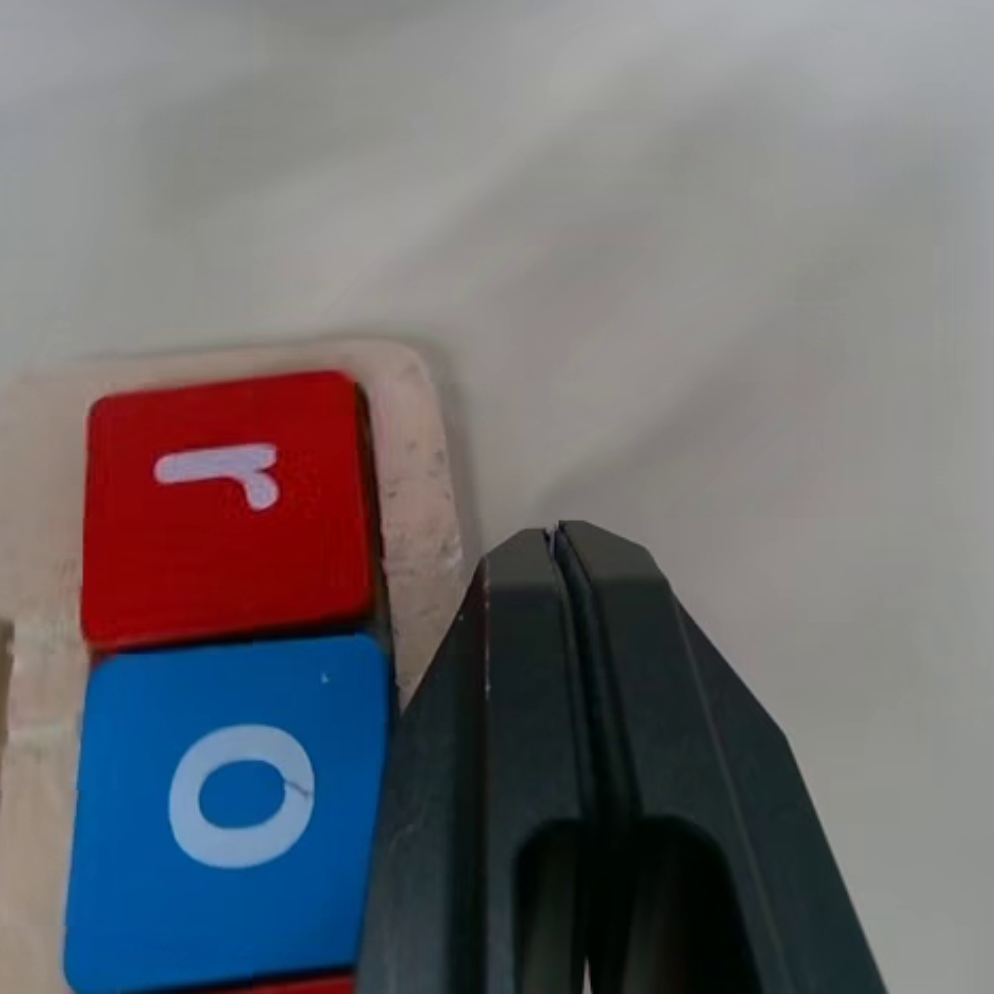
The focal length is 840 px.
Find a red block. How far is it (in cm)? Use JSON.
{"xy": [230, 504], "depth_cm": 10.0}
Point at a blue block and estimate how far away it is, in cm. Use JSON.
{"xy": [230, 776], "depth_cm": 8.7}
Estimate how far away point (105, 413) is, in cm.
10.4
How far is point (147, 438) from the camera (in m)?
0.103
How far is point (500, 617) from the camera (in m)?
0.071
